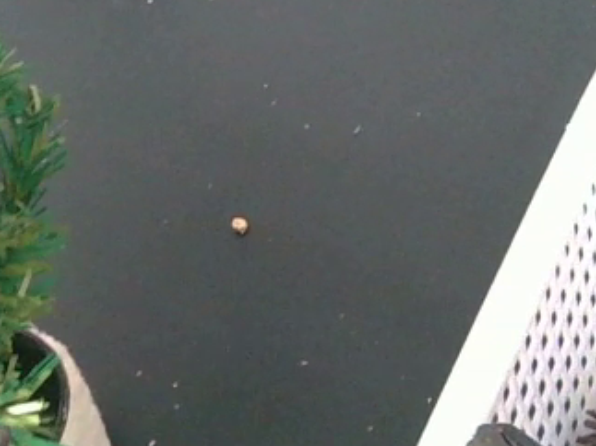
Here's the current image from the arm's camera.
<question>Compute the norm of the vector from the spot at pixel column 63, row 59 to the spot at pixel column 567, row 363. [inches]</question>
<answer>The distance is about 18.0 inches.</answer>
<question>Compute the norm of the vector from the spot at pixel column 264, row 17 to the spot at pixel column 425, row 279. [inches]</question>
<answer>The distance is about 10.9 inches.</answer>
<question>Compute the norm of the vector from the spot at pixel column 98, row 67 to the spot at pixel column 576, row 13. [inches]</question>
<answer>The distance is about 13.8 inches.</answer>
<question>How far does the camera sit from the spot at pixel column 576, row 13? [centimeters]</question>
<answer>Estimated at 49.4 centimeters.</answer>
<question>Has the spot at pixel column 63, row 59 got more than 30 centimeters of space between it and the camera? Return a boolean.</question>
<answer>true</answer>
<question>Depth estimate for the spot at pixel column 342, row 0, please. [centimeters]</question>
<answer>About 55.6 centimeters from the camera.</answer>
